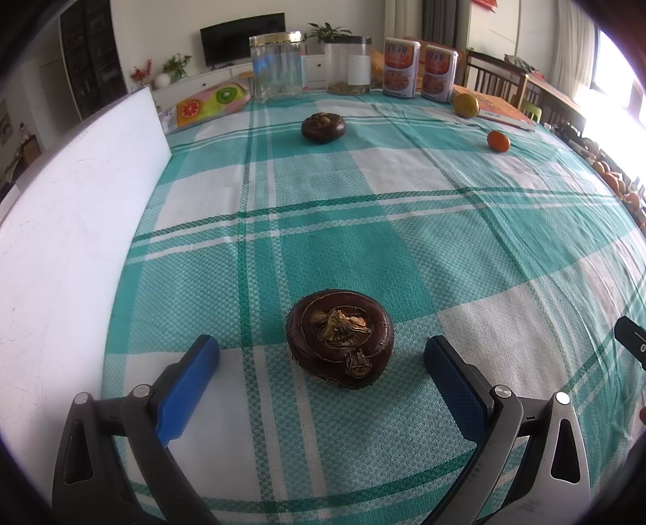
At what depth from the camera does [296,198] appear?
7.05 inches

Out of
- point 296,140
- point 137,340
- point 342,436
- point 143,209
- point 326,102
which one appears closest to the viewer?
point 342,436

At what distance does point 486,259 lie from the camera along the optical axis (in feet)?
0.464

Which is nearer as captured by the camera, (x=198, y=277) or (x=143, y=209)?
(x=198, y=277)

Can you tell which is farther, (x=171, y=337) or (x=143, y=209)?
(x=143, y=209)

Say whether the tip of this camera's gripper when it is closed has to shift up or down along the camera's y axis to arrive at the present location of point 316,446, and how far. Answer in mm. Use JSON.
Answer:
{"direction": "down", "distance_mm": 41}

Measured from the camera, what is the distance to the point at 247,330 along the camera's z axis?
0.390 ft

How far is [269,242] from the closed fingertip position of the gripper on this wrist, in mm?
64

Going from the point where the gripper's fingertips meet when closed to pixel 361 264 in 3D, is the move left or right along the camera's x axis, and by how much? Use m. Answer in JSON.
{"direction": "right", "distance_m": 0.024}

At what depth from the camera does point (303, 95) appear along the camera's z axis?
35.2cm

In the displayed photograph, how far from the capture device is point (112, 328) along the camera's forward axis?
11.6 centimetres

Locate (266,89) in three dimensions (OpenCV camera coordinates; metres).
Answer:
(-0.090, -0.301, 0.335)

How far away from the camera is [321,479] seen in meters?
0.076

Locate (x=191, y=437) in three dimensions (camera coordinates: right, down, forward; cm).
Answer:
(-6.0, 7.9, 8.5)

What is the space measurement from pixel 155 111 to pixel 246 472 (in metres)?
0.325

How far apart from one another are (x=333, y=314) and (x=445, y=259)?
87mm

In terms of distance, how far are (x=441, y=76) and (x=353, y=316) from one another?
493 millimetres

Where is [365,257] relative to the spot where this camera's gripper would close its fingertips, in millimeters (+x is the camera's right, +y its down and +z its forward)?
(27, -41, 14)

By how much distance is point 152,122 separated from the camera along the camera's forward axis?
0.617 feet

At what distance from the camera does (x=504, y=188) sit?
19.2 cm

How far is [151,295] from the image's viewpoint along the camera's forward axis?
0.431 ft

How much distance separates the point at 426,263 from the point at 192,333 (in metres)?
0.138

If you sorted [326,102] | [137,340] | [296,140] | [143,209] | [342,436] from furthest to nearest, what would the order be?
[326,102] > [296,140] > [143,209] > [137,340] > [342,436]

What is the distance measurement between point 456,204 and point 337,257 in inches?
4.39

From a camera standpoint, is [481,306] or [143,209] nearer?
[481,306]

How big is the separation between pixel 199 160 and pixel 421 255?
9.37 inches

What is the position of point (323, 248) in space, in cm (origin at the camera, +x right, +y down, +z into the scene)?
(0.2, -1.1, 14.9)
